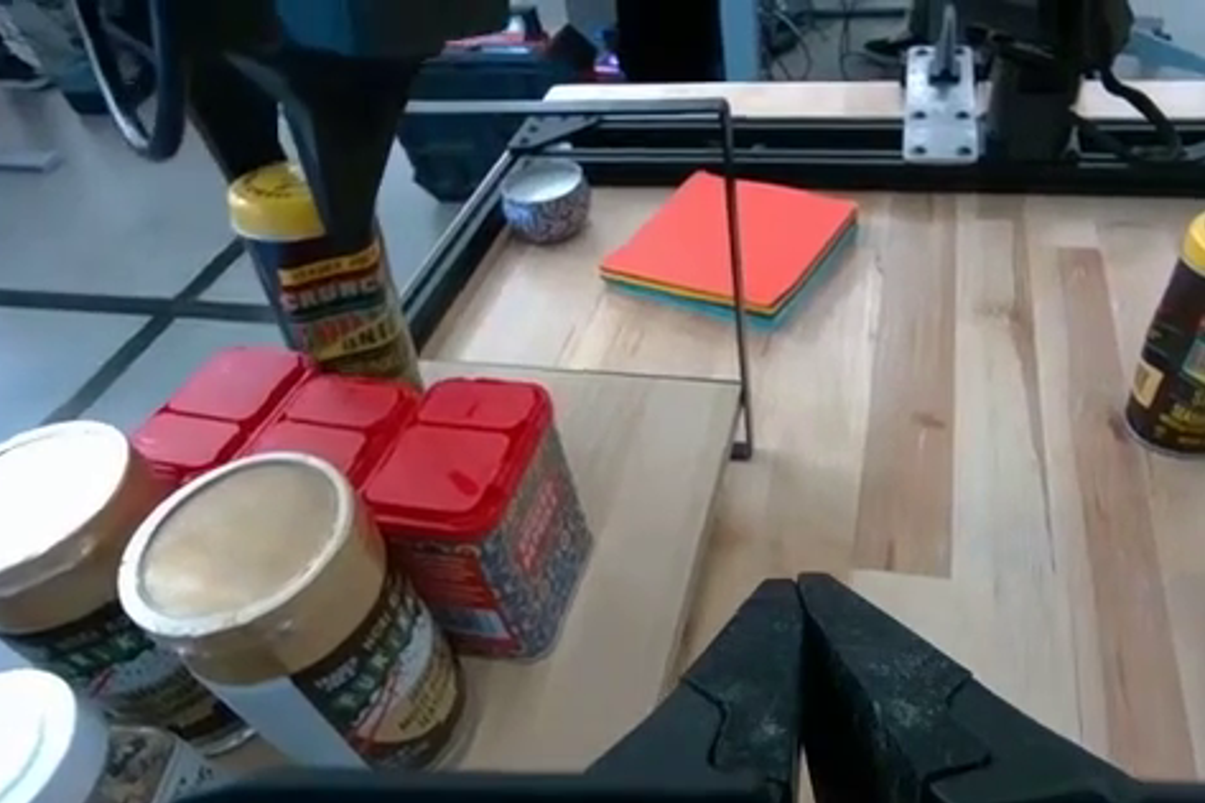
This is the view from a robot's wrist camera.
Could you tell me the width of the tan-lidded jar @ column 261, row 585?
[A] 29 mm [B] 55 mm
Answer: [B]
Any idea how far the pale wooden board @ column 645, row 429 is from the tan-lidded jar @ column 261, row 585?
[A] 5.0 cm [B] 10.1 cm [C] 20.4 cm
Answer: [C]
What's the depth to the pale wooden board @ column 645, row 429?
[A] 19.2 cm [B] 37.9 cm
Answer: [B]
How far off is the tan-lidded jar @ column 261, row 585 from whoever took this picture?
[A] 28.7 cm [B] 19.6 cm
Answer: [B]
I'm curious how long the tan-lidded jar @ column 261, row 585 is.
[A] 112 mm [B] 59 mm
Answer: [A]
